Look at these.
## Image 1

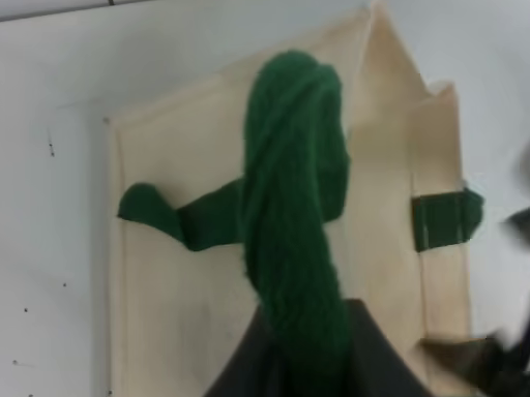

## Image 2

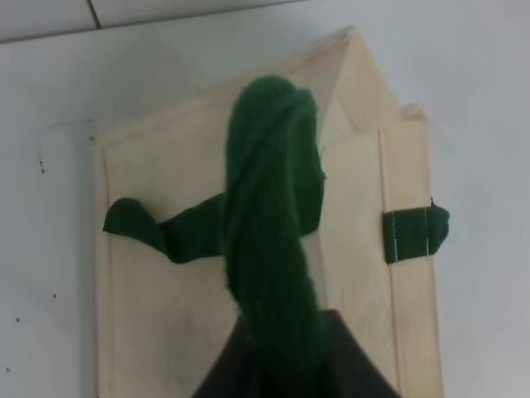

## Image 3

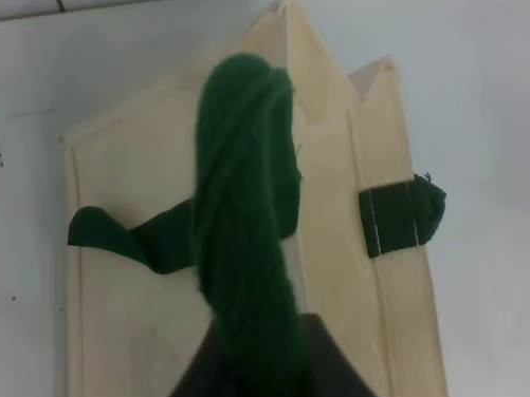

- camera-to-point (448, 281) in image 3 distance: 49.6 cm
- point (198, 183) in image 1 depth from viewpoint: 48.4 cm
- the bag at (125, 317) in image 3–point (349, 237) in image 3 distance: 17.1 cm
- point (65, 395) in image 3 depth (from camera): 45.8 cm
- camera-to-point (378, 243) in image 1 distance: 47.5 cm
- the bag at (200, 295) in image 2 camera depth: 46.5 cm
